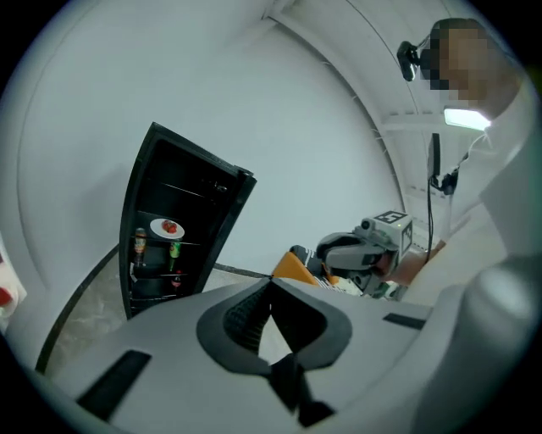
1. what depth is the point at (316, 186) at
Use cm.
130.1 cm
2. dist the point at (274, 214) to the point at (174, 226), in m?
0.914 m
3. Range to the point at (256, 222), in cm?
124.0 cm
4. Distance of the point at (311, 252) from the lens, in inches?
61.2 in
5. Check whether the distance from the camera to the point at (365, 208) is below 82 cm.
No
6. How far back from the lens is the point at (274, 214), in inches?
50.0 in
